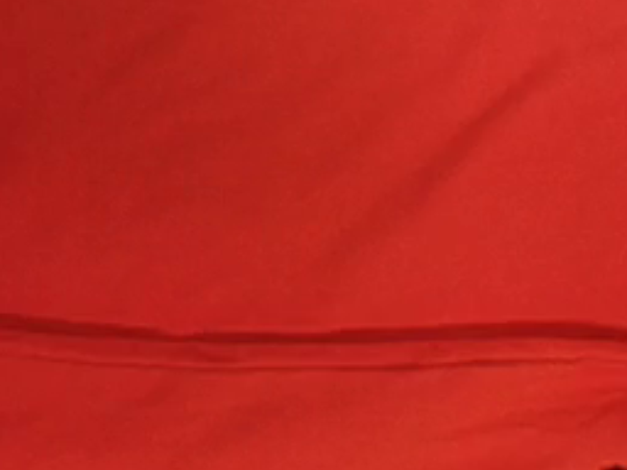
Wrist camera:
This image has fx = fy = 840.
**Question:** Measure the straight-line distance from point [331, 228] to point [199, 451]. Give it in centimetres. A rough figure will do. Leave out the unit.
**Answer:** 8

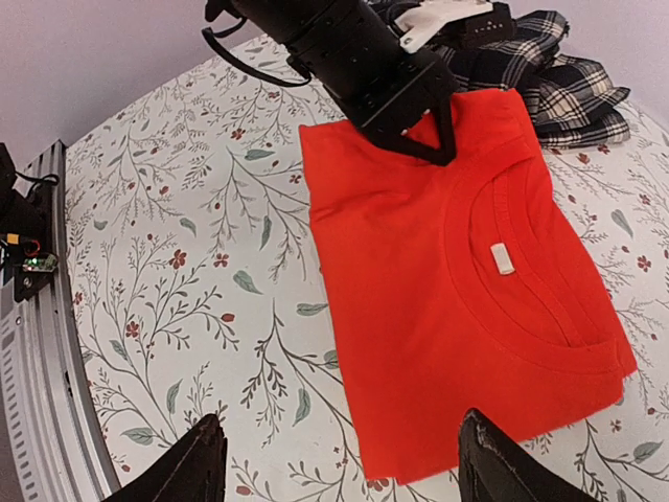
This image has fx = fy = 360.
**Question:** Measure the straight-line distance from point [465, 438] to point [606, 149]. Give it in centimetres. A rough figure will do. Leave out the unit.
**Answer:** 38

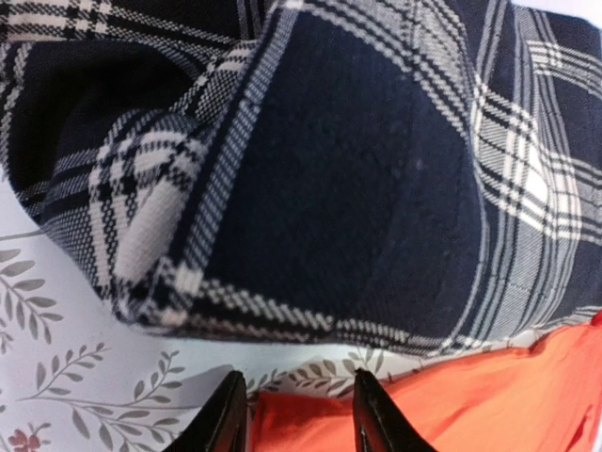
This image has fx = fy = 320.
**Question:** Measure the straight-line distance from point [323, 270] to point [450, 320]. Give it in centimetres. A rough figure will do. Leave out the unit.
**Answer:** 5

